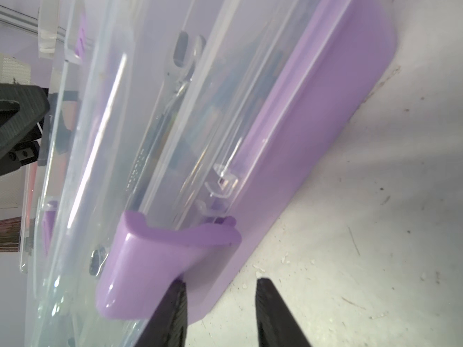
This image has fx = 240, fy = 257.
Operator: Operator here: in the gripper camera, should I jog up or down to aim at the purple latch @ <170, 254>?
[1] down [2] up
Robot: [2]
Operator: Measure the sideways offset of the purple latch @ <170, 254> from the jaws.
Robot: Left by 18mm.
